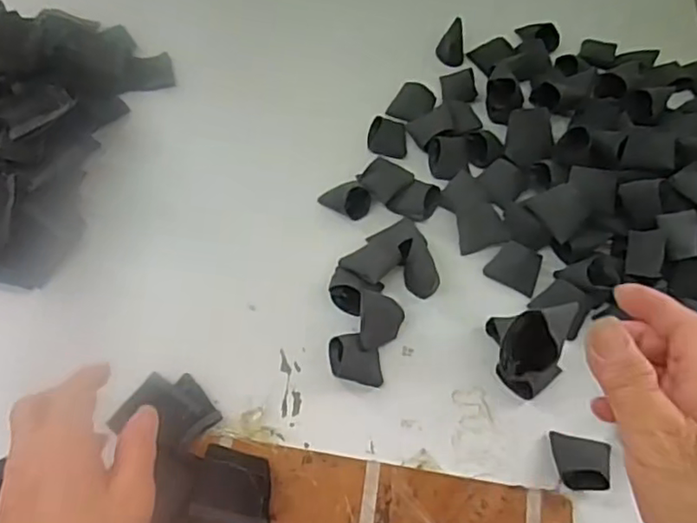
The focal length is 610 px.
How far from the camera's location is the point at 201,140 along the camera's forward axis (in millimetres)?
564

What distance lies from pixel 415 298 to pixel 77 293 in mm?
269

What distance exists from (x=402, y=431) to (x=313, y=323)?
10.6cm

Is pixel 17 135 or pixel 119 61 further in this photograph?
pixel 119 61

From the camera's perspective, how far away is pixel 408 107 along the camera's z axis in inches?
23.36

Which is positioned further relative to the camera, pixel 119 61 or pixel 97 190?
pixel 119 61

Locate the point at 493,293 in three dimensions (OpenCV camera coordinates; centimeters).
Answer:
(11.7, 2.6, 50.1)

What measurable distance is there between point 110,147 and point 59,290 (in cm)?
14.4

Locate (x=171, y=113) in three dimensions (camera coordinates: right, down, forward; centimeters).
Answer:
(-16.8, -14.0, 57.9)

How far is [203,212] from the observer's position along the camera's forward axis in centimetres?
52.4

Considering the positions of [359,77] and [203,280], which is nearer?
[203,280]

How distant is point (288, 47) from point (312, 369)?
378mm

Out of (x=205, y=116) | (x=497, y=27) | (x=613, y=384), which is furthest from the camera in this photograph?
(x=497, y=27)

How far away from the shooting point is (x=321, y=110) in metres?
0.594

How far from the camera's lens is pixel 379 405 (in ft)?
1.484

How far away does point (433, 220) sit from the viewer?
54.1 centimetres

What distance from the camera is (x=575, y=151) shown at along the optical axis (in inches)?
20.91

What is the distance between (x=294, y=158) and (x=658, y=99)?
33.4 cm

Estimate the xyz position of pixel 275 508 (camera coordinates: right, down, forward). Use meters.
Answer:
(-0.047, 0.161, 0.398)

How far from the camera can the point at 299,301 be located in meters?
0.487

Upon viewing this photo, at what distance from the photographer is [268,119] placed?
0.585m

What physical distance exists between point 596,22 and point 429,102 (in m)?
0.261

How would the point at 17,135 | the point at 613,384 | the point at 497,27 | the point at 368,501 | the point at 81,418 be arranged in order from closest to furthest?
the point at 613,384 < the point at 81,418 < the point at 368,501 < the point at 17,135 < the point at 497,27
